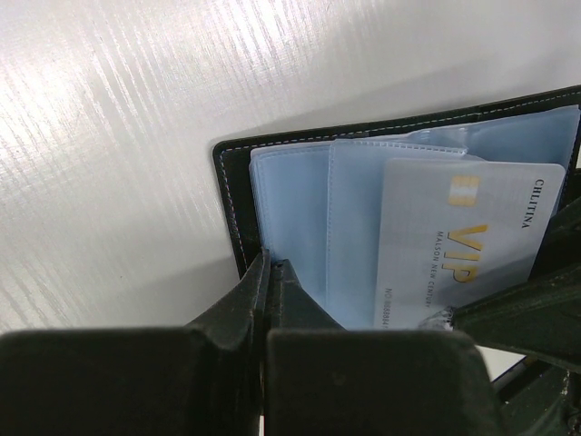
Looking at the spot at <207, 45> and the spot at <366, 282>, the one further back is the spot at <366, 282>.
Relative to the camera, the spot at <539, 294> sits at a depth of 11.1 cm.
Comparing the spot at <315, 323> with the spot at <550, 270>, the nearer to the camera is the spot at <315, 323>.
Seen from the camera, the spot at <24, 73> lies at a depth of 10.6 cm.
The estimated depth of the spot at <100, 81> from the camera is 11.4 cm.
